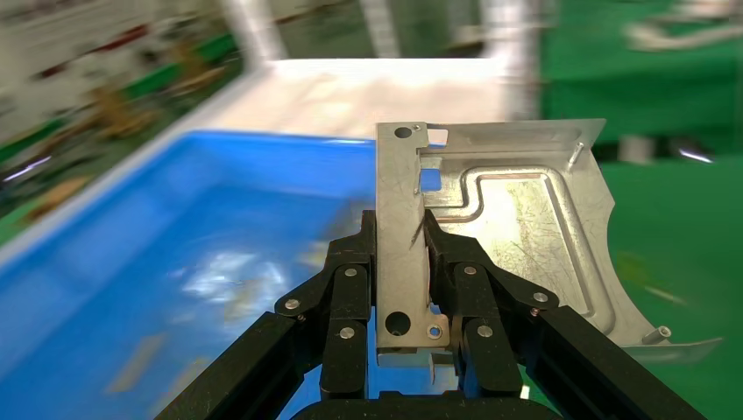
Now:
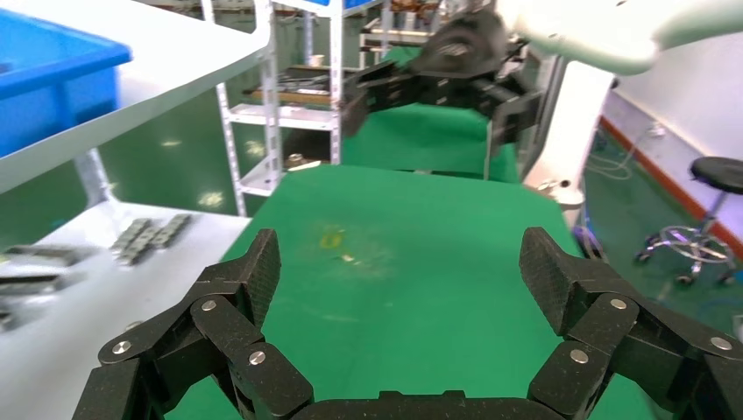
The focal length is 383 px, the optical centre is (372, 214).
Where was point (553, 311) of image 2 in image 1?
on the gripper
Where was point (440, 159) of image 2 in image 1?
[665, 119]
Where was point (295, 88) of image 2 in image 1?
hidden
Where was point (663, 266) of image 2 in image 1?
out of view
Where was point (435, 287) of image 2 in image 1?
out of view
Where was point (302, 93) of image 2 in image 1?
hidden
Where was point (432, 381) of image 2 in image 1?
out of view
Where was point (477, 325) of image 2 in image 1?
out of view
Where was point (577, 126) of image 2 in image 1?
out of view
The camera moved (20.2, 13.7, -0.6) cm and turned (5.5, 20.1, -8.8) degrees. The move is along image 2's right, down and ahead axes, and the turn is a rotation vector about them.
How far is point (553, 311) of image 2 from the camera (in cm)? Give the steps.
In image 1: it moves with the camera, so can't triangulate
Depth ≈ 13.0 cm
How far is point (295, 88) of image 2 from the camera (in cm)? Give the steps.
In image 1: hidden, so can't triangulate
Depth ≈ 150.0 cm
